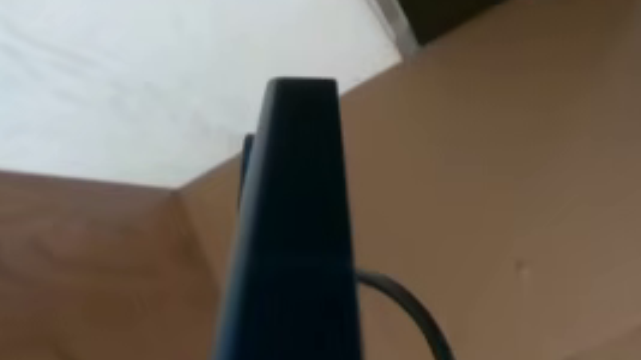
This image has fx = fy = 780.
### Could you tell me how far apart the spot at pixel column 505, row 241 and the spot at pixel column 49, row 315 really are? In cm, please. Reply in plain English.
A string stretched from the spot at pixel column 505, row 241 to the spot at pixel column 49, row 315 would measure 53.4 cm.

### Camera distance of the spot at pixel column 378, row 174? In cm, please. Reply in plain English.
Judging by eye, the spot at pixel column 378, row 174 is 99.9 cm from the camera.

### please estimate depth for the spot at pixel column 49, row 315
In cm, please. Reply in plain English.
In this image, the depth of the spot at pixel column 49, row 315 is roughly 66.5 cm.

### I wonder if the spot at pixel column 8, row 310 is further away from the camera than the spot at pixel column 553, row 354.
No

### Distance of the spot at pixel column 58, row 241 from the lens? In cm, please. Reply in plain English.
From where the picture was taken, the spot at pixel column 58, row 241 is about 73.9 cm away.

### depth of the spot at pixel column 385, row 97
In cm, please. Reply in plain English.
Along the camera's viewing axis, the spot at pixel column 385, row 97 is 100.1 cm out.

